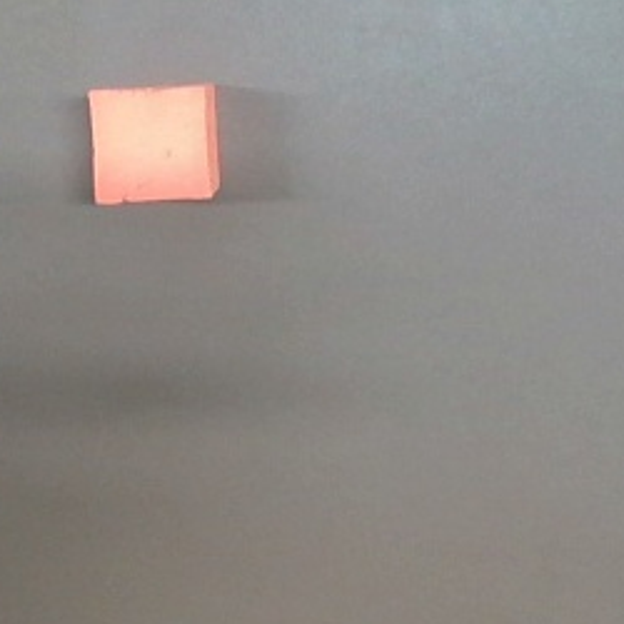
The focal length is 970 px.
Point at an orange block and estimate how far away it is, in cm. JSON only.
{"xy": [158, 153], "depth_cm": 52.2}
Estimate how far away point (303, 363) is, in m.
0.612
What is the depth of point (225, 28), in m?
0.551
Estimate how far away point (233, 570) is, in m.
0.661
